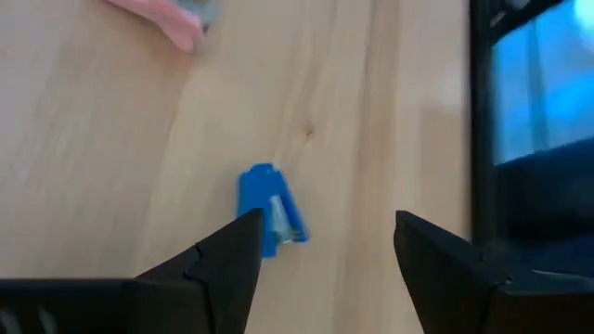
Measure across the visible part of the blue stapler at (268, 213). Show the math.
Actual size ~ 3.4 cm
Opposite edges: (248, 170), (282, 243)
Size in pixels = sqrt((282 - 248)**2 + (243 - 170)**2) = 81 px
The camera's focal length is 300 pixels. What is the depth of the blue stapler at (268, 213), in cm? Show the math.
Distance from the camera = focal length * actual size / size in pixels = 300 * 3.4 / 81 = 12.6 cm
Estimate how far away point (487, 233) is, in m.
0.195
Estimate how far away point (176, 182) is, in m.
0.126
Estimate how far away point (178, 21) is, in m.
0.129
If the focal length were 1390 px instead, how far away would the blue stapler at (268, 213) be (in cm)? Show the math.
Distance from the camera = focal length * actual size / size in pixels = 1390 * 3.4 / 81 = 58.3 cm
